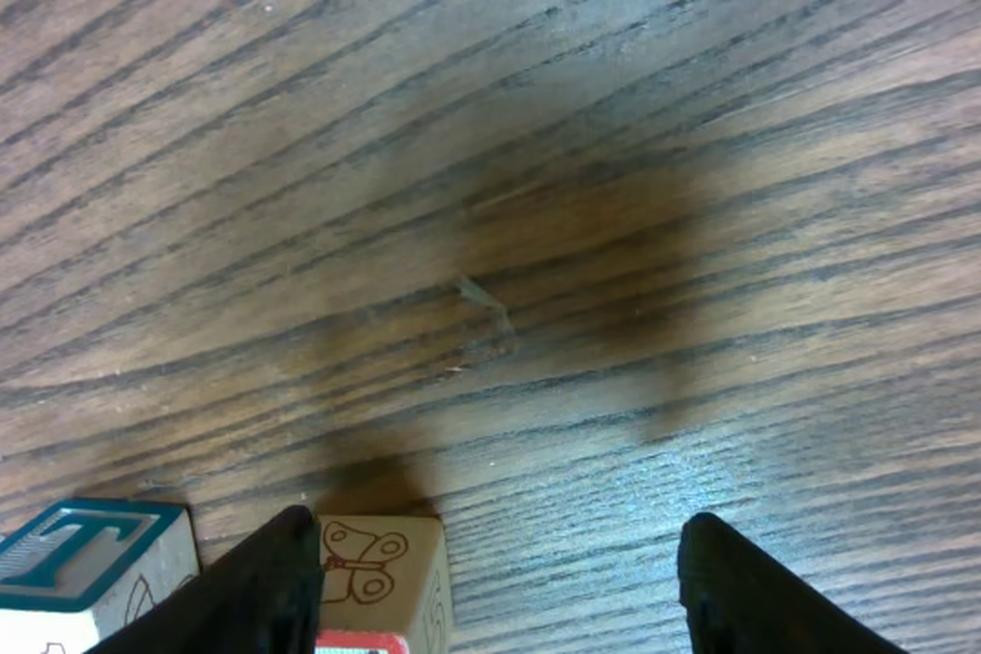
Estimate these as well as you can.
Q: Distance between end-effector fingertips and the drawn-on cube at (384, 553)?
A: Approximately 3.2 cm.
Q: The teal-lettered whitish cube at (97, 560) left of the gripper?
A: yes
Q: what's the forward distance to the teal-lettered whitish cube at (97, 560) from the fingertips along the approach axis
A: About 0.9 cm.
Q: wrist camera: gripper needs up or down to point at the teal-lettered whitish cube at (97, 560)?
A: Camera frame says down.
